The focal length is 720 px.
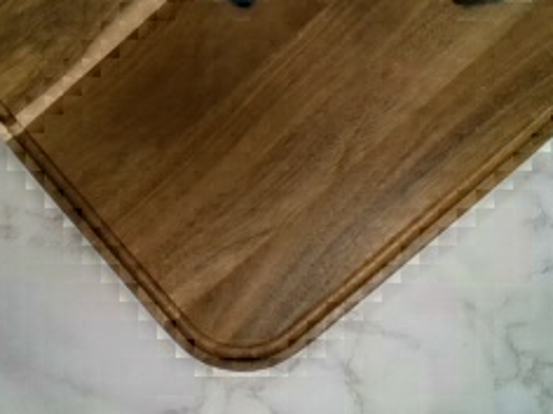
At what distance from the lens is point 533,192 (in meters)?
0.461

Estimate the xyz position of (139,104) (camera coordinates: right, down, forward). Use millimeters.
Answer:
(-88, -66, 455)

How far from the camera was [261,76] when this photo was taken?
1.488ft

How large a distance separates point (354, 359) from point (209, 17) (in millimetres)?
234

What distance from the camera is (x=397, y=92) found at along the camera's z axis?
0.452 metres

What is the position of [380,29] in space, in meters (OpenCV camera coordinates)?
(0.065, -0.111, 0.453)

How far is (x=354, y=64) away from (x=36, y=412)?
302mm

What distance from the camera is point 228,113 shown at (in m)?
0.453

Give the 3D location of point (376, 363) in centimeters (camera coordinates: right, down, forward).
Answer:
(6.1, 9.7, 46.0)

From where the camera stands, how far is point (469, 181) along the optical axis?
0.450 metres

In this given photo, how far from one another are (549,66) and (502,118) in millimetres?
42

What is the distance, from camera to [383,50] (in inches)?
17.82

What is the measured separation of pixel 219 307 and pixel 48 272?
117 mm

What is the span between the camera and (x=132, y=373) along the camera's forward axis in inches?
18.19

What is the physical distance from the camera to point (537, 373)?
0.459 metres

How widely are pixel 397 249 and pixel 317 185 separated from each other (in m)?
0.061

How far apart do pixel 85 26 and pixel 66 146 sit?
79mm

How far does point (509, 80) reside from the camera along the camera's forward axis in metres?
0.452
